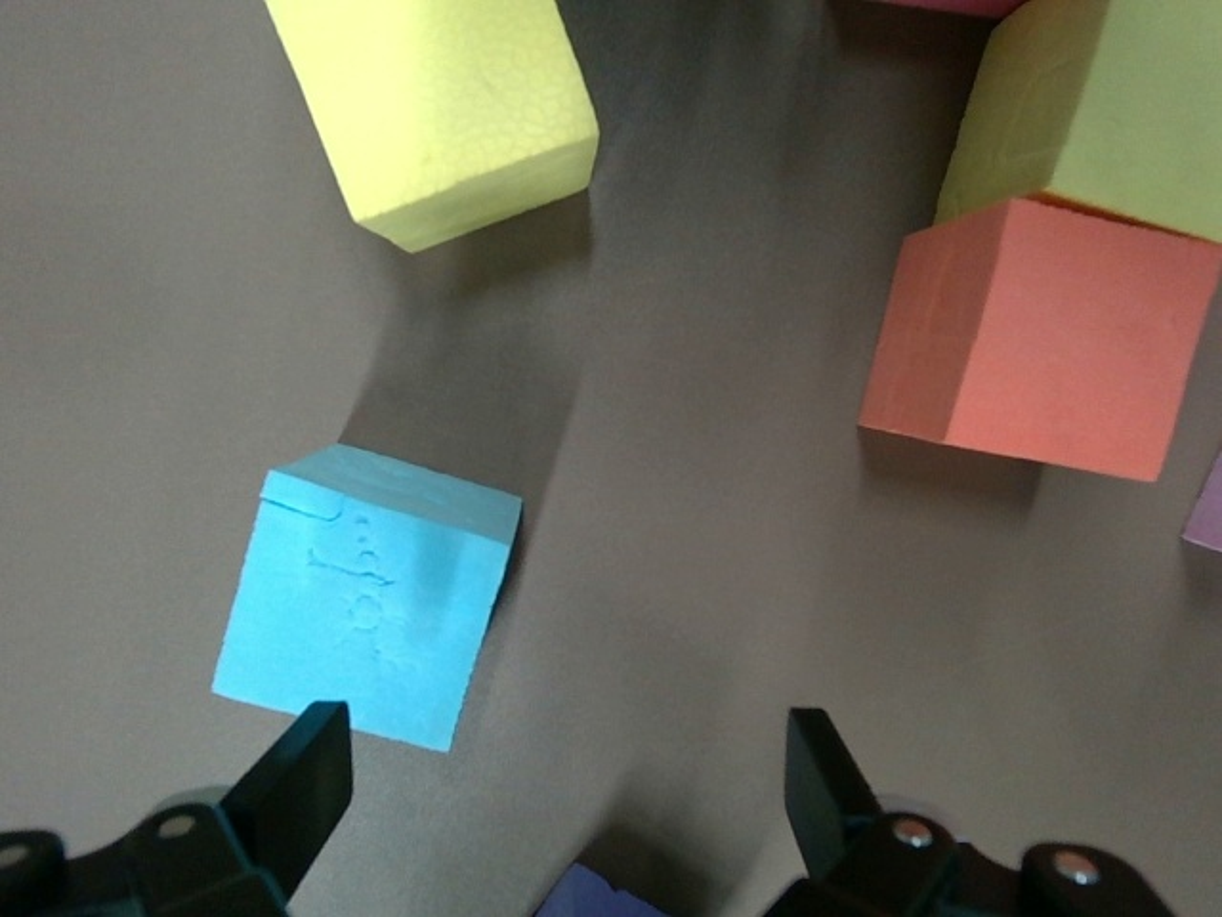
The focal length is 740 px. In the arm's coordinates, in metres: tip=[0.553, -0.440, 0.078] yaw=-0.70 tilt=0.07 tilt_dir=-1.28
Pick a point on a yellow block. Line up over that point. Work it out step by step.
Yellow block: pixel (451, 109)
Going straight down, the gripper lands at: (572, 620)
Error right in the image ~ -0.023 m
Error up in the image ~ 0.142 m
Image right, in the arm's axes = (cos(yaw), sin(yaw)) = (cos(-0.70), sin(-0.70)) = (0.765, -0.644)
Image up, in the arm's axes = (-sin(yaw), cos(yaw)) = (0.644, 0.765)
Move = error right * image right + error up * image up = -0.023 * (0.765, -0.644) + 0.142 * (0.644, 0.765) = (0.074, 0.123) m
Target = tip + move = (0.553, -0.440) + (0.074, 0.123) = (0.627, -0.317) m
Length of the move = sqrt(0.074**2 + 0.123**2) = 0.144 m
Already lined up (within 0.02 m)? 0.144 >= 0.02, so no
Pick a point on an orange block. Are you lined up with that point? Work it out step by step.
Orange block: pixel (1041, 325)
Going straight down, the gripper lands at: (572, 620)
Error right in the image ~ 0.121 m
Error up in the image ~ 0.091 m
Image right, in the arm's axes = (cos(yaw), sin(yaw)) = (cos(-0.70), sin(-0.70)) = (0.765, -0.644)
Image up, in the arm's axes = (-sin(yaw), cos(yaw)) = (0.644, 0.765)
Move = error right * image right + error up * image up = 0.121 * (0.765, -0.644) + 0.091 * (0.644, 0.765) = (0.151, -0.008) m
Target = tip + move = (0.553, -0.440) + (0.151, -0.008) = (0.704, -0.448) m
Length of the move = sqrt(0.151**2 + (-0.008)**2) = 0.151 m
Lined up (within 0.02 m)? 0.151 >= 0.02, so no
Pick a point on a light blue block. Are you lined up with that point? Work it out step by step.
Light blue block: pixel (375, 554)
Going straight down, the gripper lands at: (572, 620)
Error right in the image ~ -0.047 m
Error up in the image ~ 0.039 m
Image right, in the arm's axes = (cos(yaw), sin(yaw)) = (cos(-0.70), sin(-0.70)) = (0.765, -0.644)
Image up, in the arm's axes = (-sin(yaw), cos(yaw)) = (0.644, 0.765)
Move = error right * image right + error up * image up = -0.047 * (0.765, -0.644) + 0.039 * (0.644, 0.765) = (-0.011, 0.060) m
Target = tip + move = (0.553, -0.440) + (-0.011, 0.060) = (0.542, -0.380) m
Length of the move = sqrt((-0.011)**2 + 0.060**2) = 0.061 m
Lined up (within 0.02 m)? 0.061 >= 0.02, so no
